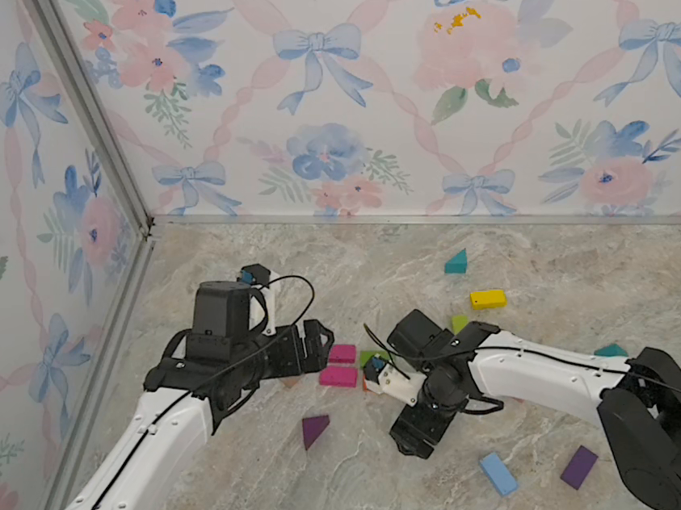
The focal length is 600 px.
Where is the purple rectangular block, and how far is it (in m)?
(578, 470), 0.904 m
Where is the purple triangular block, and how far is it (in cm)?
(312, 426), 94.2 cm
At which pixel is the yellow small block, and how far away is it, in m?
(481, 301), 1.098 m
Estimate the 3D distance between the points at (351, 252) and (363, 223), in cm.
9.0
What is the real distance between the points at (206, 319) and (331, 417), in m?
0.37
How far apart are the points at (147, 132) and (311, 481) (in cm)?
69.3
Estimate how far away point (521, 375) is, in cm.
63.5
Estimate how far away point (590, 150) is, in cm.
114.4
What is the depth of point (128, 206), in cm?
120.7
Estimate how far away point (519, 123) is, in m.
1.10
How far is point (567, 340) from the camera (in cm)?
105.8
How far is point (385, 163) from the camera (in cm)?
116.5
